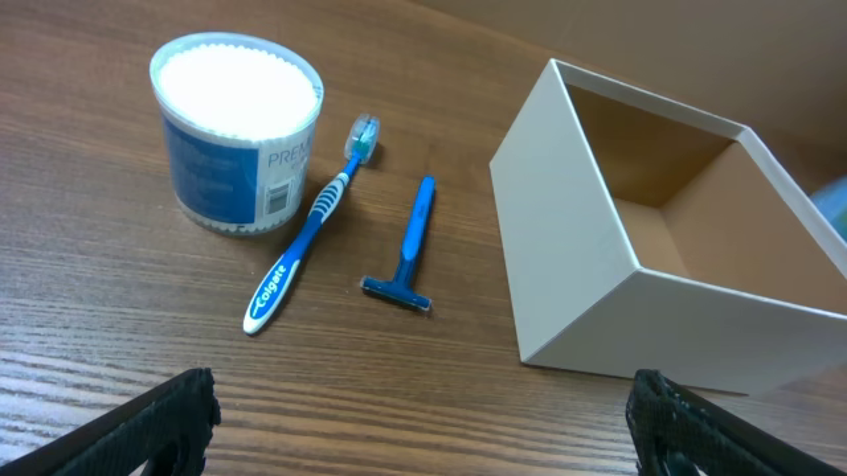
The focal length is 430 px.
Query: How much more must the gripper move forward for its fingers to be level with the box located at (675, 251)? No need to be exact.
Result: 268 mm
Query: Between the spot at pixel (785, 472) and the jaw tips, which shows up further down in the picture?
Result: the spot at pixel (785, 472)
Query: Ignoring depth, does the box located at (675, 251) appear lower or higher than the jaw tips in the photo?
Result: higher
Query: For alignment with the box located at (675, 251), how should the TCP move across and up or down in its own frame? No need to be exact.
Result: right: 224 mm / down: 106 mm
